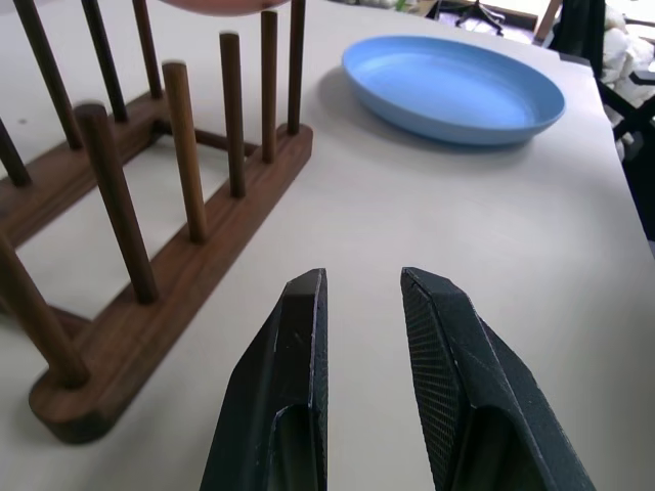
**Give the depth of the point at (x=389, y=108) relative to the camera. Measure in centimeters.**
30.3

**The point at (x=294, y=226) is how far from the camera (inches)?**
8.9

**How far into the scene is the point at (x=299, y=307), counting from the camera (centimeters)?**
7.9

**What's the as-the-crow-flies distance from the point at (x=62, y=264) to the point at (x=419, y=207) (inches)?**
7.7

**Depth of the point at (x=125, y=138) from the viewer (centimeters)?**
24.8

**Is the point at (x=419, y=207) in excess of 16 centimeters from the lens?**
yes

